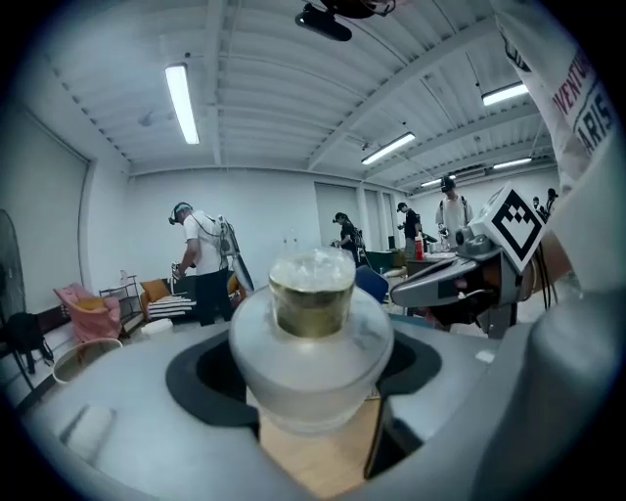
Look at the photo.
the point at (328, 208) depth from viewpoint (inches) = 153.8
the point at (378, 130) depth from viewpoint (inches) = 86.0
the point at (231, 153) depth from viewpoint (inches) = 95.9
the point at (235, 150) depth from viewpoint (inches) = 93.9
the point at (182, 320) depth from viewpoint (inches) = 70.0
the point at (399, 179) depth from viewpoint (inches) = 182.4
